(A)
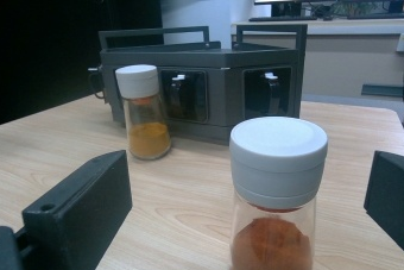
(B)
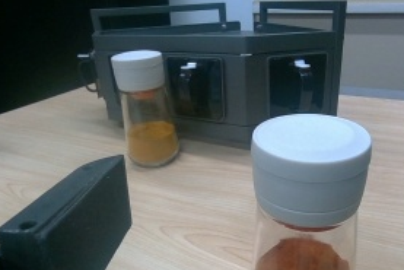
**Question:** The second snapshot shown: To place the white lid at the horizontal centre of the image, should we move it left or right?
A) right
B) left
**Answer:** A

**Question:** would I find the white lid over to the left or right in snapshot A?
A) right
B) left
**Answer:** B

